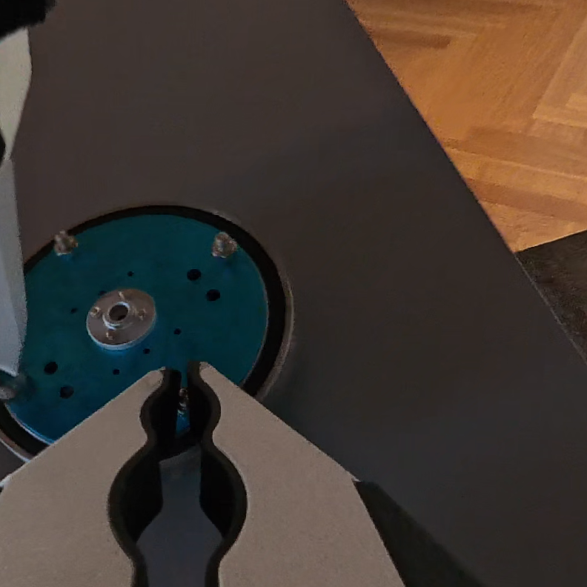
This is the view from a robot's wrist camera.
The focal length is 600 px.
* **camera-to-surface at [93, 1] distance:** 33 centimeters.
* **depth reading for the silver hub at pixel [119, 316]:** 17 centimeters.
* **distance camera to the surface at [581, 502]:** 15 centimeters.
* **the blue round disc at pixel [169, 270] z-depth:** 18 centimeters.
